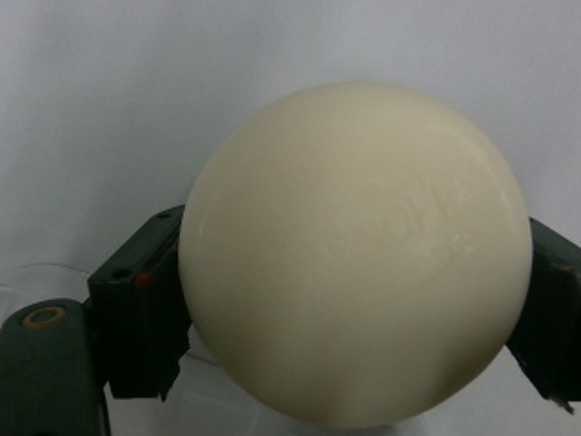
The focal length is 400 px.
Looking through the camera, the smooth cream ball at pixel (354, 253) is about 6.7 cm away.
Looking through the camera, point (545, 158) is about 10.1 cm away.
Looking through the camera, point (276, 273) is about 7.0 cm away.
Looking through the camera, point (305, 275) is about 6.9 cm away.
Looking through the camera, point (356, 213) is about 6.7 cm away.
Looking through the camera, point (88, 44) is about 10.4 cm away.
